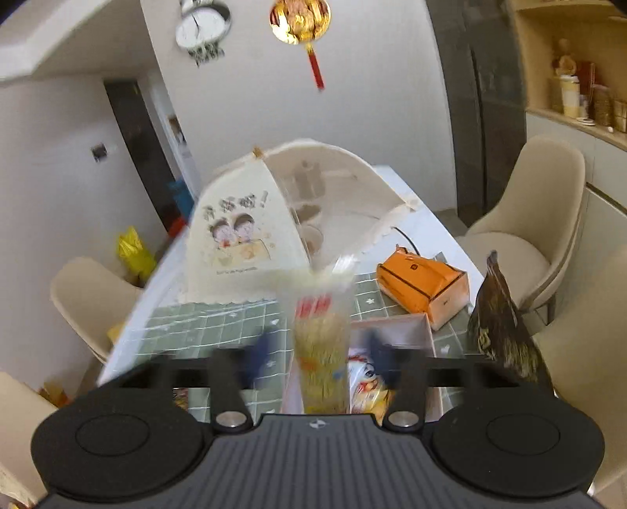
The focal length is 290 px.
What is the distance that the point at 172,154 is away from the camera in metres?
3.336

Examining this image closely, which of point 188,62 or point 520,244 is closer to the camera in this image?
point 520,244

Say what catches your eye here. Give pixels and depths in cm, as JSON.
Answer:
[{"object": "orange box", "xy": [423, 282], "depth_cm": 42.5}, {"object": "dark printed bag", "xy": [502, 325], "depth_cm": 27.1}]

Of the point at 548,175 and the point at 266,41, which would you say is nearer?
the point at 548,175

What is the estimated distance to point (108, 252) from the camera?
82.29 inches

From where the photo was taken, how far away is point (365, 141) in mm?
1774

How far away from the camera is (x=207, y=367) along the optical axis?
0.259 ft

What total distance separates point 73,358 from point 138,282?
0.971 metres

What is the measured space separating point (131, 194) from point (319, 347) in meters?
3.177

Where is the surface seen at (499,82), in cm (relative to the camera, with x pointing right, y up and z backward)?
(88.5, 89.1, -99.6)

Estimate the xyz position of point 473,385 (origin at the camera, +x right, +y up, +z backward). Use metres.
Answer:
(0.042, -0.032, -0.066)

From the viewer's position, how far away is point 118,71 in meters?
2.142

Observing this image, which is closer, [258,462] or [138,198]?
[258,462]

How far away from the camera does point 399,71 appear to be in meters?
1.484

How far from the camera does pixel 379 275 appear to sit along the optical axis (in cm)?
50.5

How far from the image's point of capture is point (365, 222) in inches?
28.37

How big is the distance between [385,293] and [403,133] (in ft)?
5.198

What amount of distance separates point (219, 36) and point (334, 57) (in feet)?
2.348
